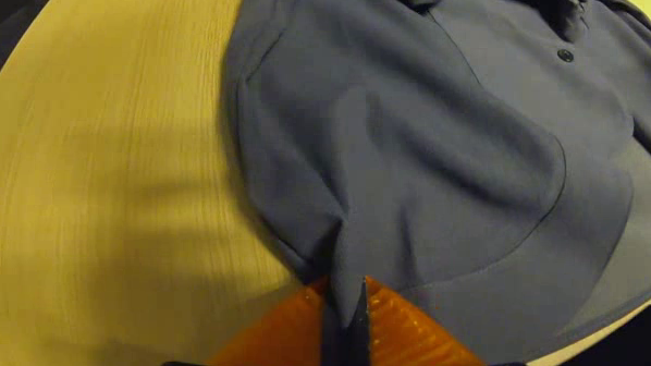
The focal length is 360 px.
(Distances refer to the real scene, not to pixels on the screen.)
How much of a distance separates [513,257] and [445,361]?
8.2 centimetres

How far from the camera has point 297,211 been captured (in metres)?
0.160

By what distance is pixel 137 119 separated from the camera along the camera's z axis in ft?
0.653

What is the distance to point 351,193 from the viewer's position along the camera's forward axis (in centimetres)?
15.9

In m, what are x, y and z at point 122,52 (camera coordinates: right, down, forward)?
(-0.170, -0.113, 0.233)

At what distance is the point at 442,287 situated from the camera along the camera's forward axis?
0.143 m

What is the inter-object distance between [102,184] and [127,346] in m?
0.105

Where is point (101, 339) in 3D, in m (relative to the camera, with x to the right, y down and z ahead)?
(-0.111, 0.094, 0.131)

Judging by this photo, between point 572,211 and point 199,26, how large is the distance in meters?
0.301

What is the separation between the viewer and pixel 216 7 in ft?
0.852

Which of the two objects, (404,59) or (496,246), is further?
(404,59)

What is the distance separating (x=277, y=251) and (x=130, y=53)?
0.214 m

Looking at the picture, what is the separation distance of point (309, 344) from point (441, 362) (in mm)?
41

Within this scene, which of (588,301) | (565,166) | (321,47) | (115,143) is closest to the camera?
(588,301)

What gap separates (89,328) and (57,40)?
309 mm

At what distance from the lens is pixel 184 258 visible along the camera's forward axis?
0.157 metres

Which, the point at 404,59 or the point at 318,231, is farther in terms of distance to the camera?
the point at 404,59

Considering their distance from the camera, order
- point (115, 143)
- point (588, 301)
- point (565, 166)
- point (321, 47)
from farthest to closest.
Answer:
point (321, 47) → point (115, 143) → point (565, 166) → point (588, 301)

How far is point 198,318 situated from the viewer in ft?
0.464

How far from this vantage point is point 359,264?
14.6 cm

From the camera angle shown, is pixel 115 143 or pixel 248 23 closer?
pixel 115 143

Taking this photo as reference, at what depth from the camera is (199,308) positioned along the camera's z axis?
144 millimetres

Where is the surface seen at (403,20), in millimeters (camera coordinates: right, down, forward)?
(55, -129, 216)
